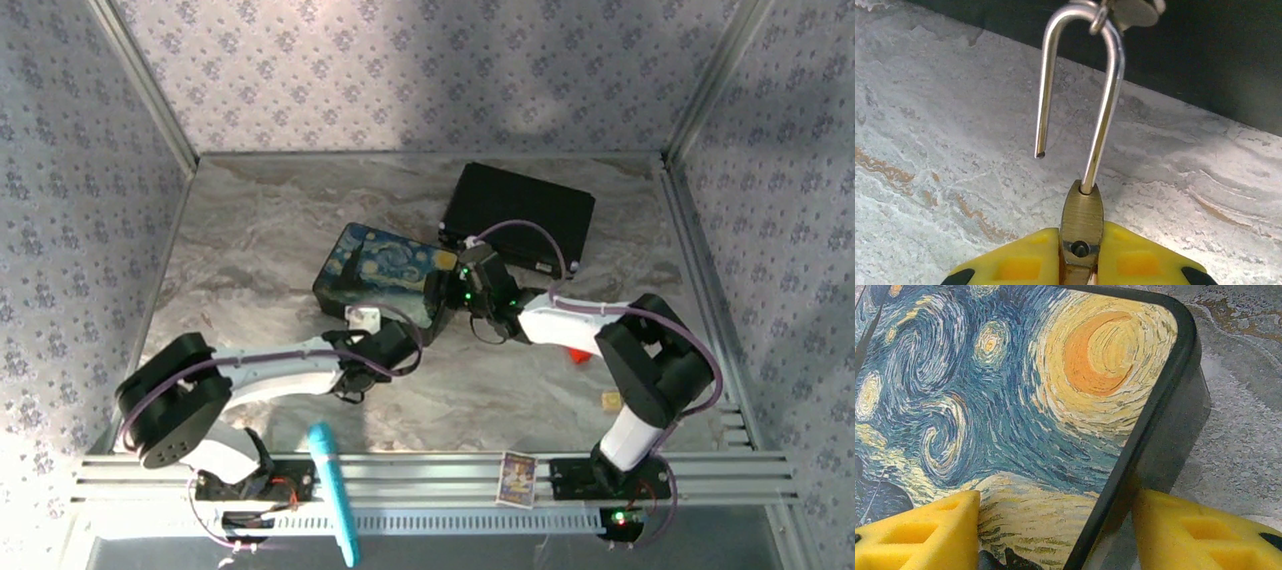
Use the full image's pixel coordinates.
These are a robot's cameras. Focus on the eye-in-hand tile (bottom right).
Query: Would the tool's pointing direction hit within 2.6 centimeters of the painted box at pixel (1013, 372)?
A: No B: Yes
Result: A: No
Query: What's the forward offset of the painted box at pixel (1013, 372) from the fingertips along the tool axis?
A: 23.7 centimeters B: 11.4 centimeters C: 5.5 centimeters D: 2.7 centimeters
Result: D: 2.7 centimeters
